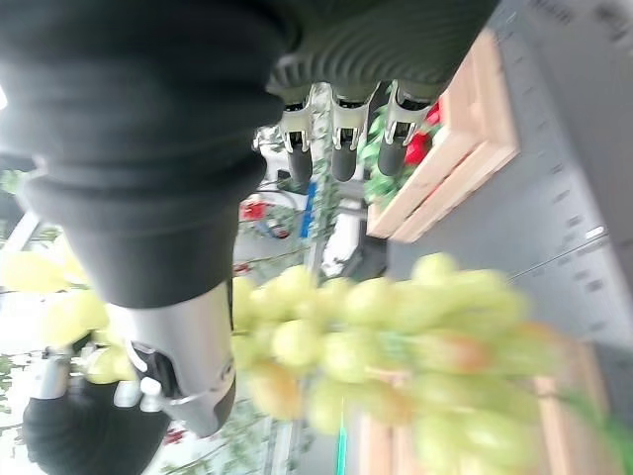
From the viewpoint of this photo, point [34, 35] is 4.0 cm away.
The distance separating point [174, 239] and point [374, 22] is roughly 6.7 cm.
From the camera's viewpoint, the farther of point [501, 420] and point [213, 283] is point [501, 420].
